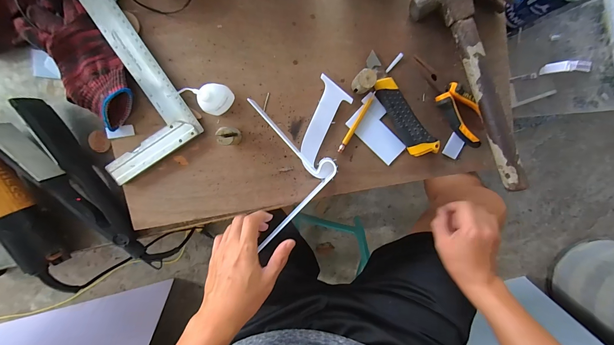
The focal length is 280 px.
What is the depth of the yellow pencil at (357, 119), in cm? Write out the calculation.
Opposite edges: (374, 92), (338, 152)
True size parallel to the image plane ~ 10.3 cm
Apparent size = sqrt((374 - 338)**2 + (152 - 92)**2) = 70 px
Depth = focal length * true size / apparent size = 280 * 10.3 / 70 = 41.2 cm
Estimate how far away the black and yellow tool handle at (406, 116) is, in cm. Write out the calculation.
Opposite edges: (379, 79), (434, 153)
True size parallel to the image plane ~ 13.6 cm
Apparent size = sqrt((434 - 379)**2 + (153 - 79)**2) = 92 px
Depth = focal length * true size / apparent size = 280 * 13.6 / 92 = 41.4 cm
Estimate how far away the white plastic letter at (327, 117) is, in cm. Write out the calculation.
Opposite edges: (335, 83), (312, 165)
True size parallel to the image plane ~ 12.7 cm
Apparent size = sqrt((335 - 312)**2 + (165 - 83)**2) = 85 px
Depth = focal length * true size / apparent size = 280 * 12.7 / 85 = 41.8 cm
